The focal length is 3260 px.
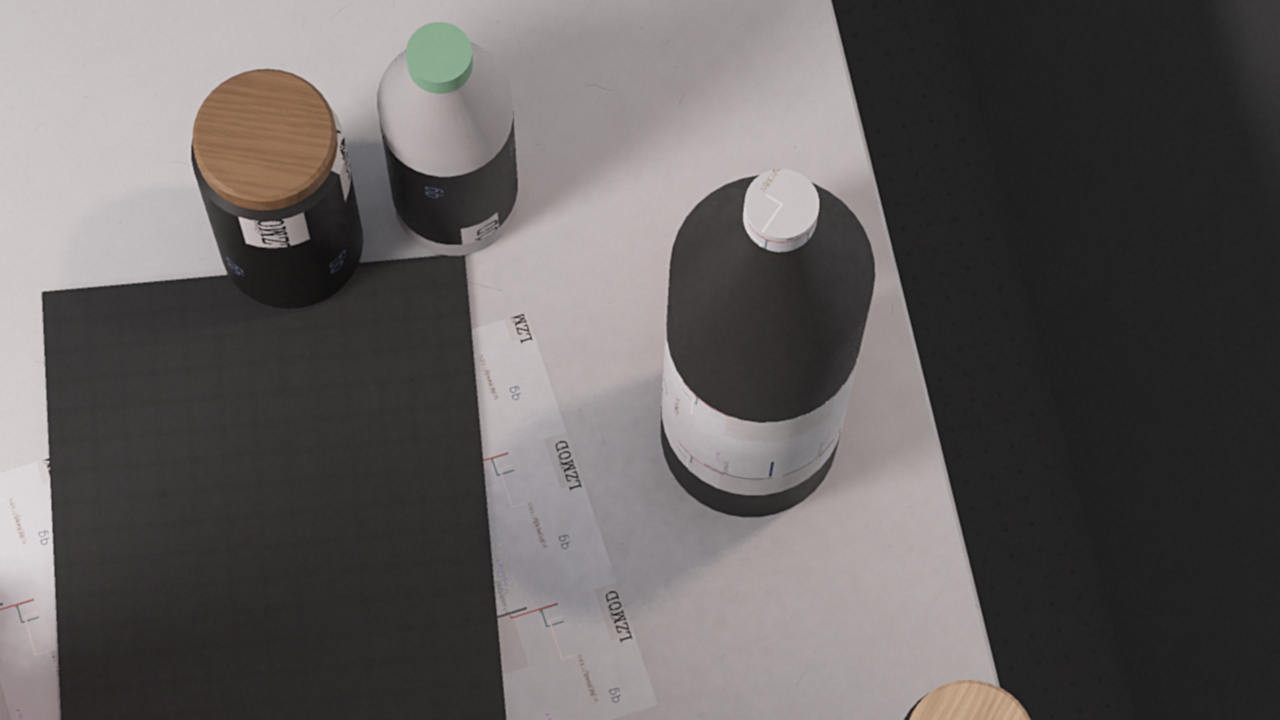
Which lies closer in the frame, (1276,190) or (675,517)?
(675,517)

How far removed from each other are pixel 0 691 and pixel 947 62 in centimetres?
131.2

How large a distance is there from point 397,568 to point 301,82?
0.246 metres

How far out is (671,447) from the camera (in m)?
1.567

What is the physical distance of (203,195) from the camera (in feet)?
4.985

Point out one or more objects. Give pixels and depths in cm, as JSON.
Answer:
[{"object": "jar", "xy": [277, 188], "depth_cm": 148.8}]

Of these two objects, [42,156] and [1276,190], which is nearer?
[42,156]

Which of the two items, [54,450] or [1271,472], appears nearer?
[54,450]

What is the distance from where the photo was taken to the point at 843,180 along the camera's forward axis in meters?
1.653

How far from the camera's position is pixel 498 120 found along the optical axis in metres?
1.518

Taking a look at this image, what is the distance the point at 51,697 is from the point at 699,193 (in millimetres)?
407

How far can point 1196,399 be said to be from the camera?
212.6cm

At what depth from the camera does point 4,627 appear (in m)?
1.575

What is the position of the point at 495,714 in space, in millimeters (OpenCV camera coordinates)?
(-69, 170, 1561)

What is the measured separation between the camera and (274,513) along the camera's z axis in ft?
5.222

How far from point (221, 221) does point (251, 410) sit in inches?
4.77

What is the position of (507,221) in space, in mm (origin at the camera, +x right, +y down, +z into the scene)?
(-66, -69, 1631)

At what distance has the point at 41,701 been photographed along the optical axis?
61.54 inches
